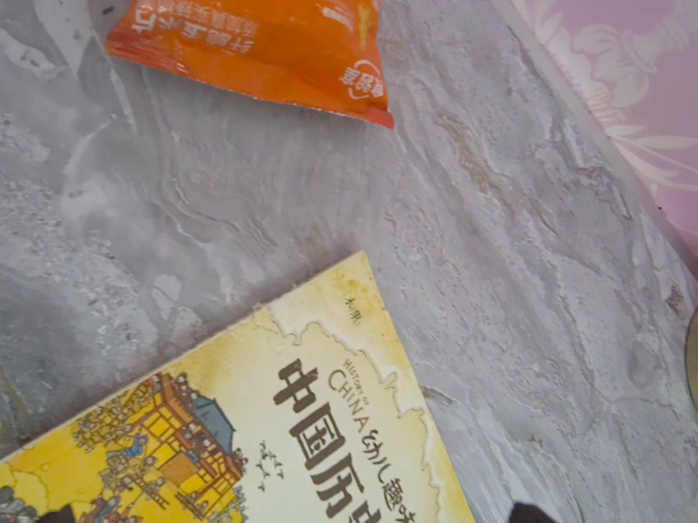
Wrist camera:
lens-to-spot at (600, 198) distance: 336 millimetres
the spot at (631, 361) depth: 334 millimetres
viewer distance to the spot at (398, 382): 230 millimetres
less depth (the spot at (626, 38) vs the spot at (412, 493)): the spot at (412, 493)
the spot at (519, 473) depth value: 269 millimetres
the spot at (412, 493) distance from the spot at (519, 473): 76 millimetres
distance from camera to the spot at (248, 480): 188 millimetres
line length the spot at (248, 480) to the spot at (626, 38): 342 millimetres
